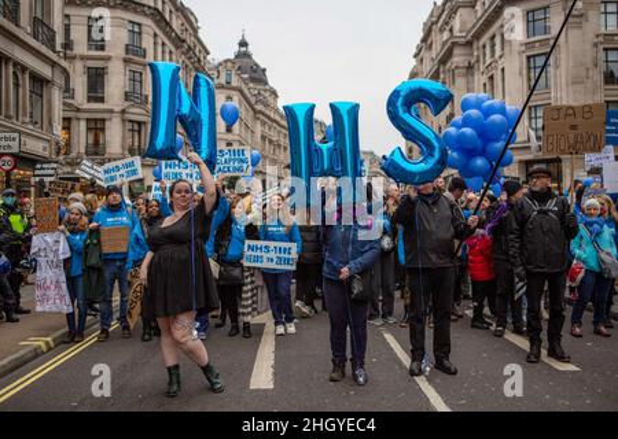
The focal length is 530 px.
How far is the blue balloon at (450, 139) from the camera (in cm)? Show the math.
Endpoints: (450, 127), (450, 148)
True size ≈ 37.3 cm
Apparent size = 148 - 127 = 21 px
Depth = focal length * true size / apparent size = 530 * 37.3 / 21 = 941.4 cm
